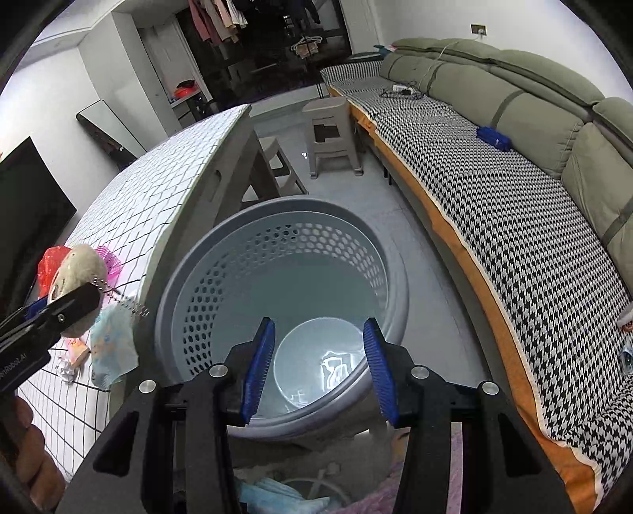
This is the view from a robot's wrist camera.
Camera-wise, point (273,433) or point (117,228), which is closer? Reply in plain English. Of point (273,433) and point (117,228), nearest the camera position is point (273,433).
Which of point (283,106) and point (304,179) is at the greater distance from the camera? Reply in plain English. In terms of distance to the camera, between point (283,106) and point (304,179) the larger belongs to point (283,106).
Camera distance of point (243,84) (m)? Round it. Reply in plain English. From where the picture was taken, point (243,84) is about 2.68 metres away.
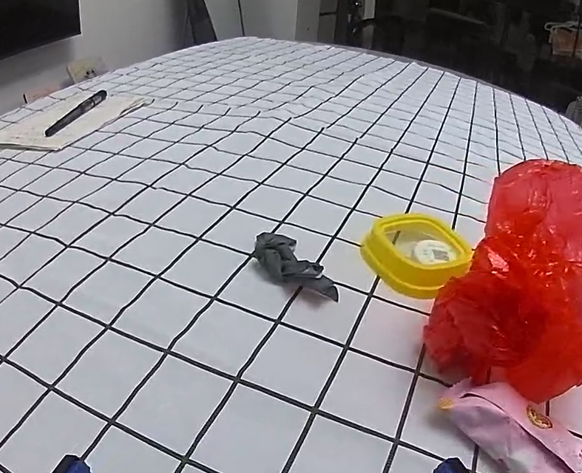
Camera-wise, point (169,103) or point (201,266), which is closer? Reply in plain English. Of point (169,103) and point (201,266), nearest the camera position is point (201,266).
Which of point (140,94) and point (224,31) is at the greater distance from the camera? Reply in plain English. In terms of distance to the camera, between point (140,94) and point (224,31) the larger belongs to point (224,31).
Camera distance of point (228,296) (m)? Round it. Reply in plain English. From where the picture was taken, point (228,296) is about 0.25 metres away.
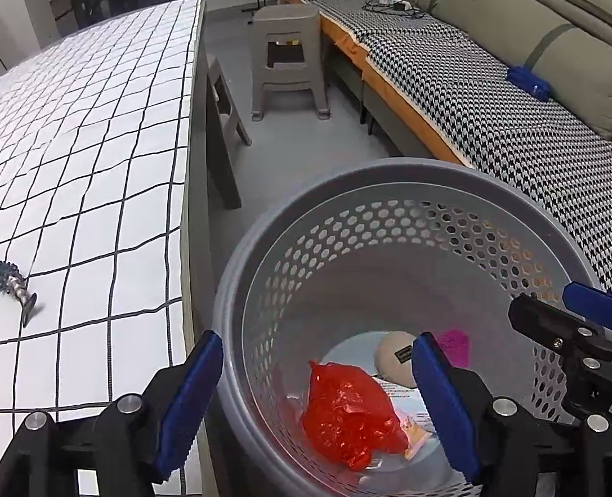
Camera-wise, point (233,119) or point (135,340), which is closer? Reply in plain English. Of point (233,119) and point (135,340), nearest the camera position is point (135,340).
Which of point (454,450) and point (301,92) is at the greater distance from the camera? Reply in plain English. In terms of distance to the camera, between point (454,450) and point (301,92) the larger belongs to point (301,92).
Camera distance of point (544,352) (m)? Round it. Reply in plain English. From where the picture was taken, point (544,352) is about 0.23 metres away.
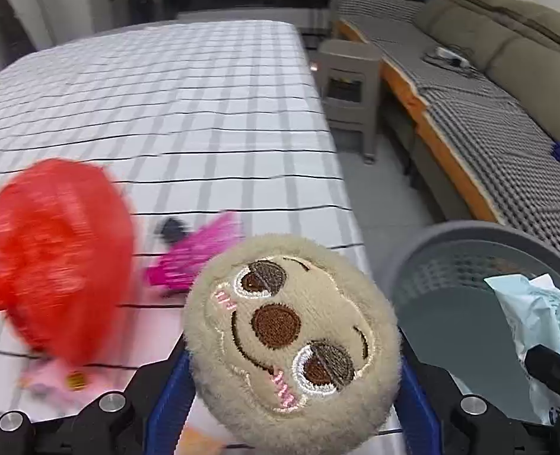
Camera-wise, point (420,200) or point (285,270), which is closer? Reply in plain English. Of point (420,200) and point (285,270), nearest the camera position is point (285,270).
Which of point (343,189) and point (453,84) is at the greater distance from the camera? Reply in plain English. In terms of distance to the camera, between point (343,189) and point (453,84) the larger belongs to point (453,84).
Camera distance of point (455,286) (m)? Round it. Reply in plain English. From where the picture was taken, point (455,286) is about 0.38 metres away.
